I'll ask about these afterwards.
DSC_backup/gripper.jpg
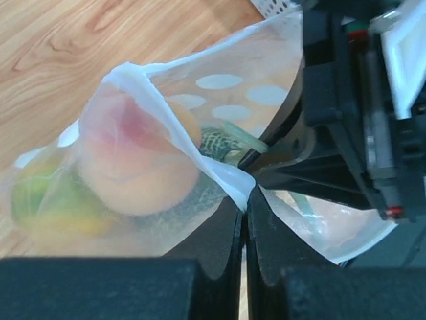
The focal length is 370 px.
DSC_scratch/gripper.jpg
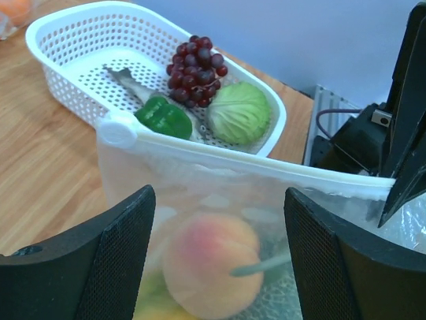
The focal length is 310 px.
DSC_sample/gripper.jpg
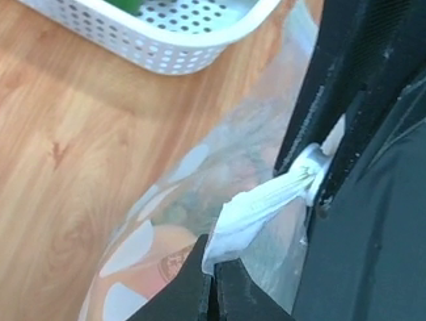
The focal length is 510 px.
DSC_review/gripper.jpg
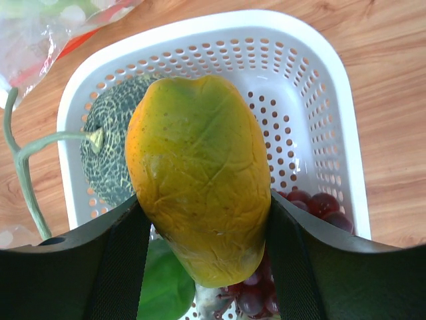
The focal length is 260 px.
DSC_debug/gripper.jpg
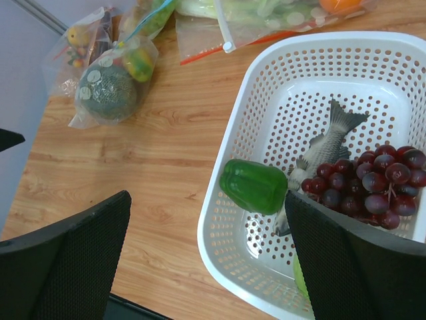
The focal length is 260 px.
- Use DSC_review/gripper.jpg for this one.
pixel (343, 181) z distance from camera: 181 millimetres
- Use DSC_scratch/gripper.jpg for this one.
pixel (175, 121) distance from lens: 374 millimetres
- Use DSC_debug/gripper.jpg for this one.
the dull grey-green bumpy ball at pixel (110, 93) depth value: 515 millimetres
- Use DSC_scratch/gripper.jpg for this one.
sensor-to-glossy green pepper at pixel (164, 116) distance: 365 millimetres
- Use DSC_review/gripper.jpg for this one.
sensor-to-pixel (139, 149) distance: 97 millimetres
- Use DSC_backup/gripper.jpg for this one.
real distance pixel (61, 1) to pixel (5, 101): 116 millimetres
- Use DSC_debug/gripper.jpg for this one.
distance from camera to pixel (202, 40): 490 millimetres
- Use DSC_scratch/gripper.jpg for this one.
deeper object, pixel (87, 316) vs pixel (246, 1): Pixel (246, 1)
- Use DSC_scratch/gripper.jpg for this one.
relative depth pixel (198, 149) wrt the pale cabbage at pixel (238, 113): -288 millimetres
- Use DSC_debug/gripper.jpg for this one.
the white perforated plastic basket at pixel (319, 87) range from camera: 412 millimetres
